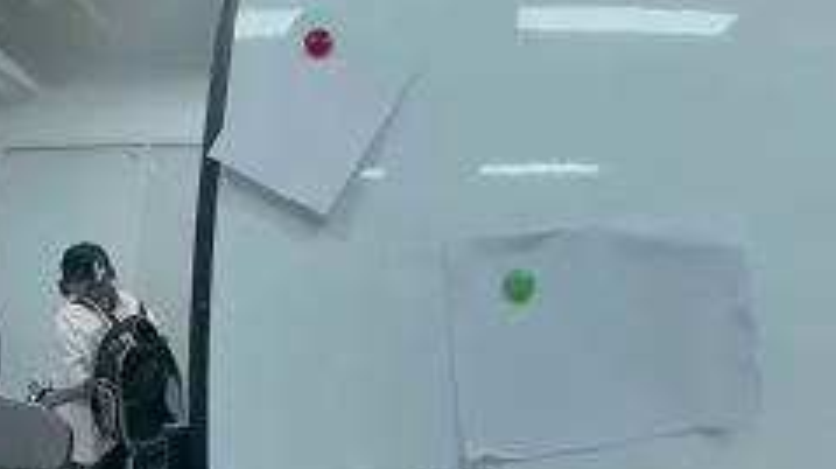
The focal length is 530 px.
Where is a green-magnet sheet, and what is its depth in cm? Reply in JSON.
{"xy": [606, 341], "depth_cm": 47.5}
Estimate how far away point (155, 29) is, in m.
2.799
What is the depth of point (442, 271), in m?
0.484
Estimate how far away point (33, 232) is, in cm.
246.0
